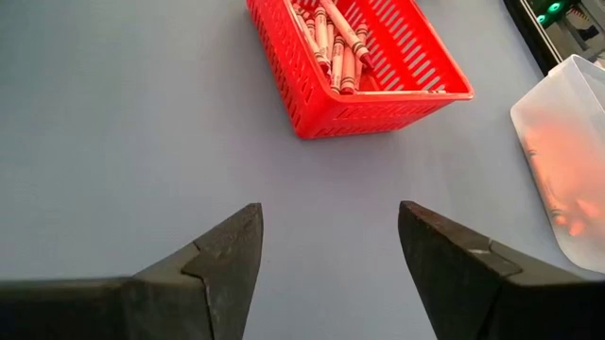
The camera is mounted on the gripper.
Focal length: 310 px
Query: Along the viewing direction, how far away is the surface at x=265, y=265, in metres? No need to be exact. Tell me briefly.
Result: From where the picture was taken, the surface at x=265, y=265 is about 0.15 metres away.
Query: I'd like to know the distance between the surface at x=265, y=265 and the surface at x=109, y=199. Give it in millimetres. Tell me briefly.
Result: Going straight from the surface at x=265, y=265 to the surface at x=109, y=199 covers 77 millimetres.
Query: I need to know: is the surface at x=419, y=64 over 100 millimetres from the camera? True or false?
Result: True.
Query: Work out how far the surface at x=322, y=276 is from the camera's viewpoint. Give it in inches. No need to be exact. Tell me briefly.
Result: Measured from the camera, the surface at x=322, y=276 is 6 inches away.
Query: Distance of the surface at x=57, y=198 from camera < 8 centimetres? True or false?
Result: False.
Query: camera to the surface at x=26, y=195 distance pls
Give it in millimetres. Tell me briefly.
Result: The surface at x=26, y=195 sits 125 millimetres from the camera.
